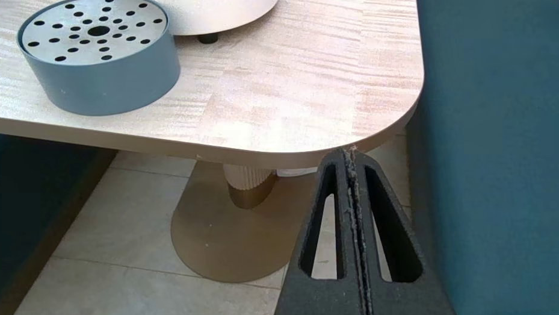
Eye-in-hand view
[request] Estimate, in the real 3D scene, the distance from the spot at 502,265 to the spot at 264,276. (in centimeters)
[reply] 62.3 cm
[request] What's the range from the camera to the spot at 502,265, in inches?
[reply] 22.7 in
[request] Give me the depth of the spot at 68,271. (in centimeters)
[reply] 107.0 cm
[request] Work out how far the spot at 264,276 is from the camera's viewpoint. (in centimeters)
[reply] 104.0 cm
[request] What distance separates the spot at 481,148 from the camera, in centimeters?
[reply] 75.5 cm
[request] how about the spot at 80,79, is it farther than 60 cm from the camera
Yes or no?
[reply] no
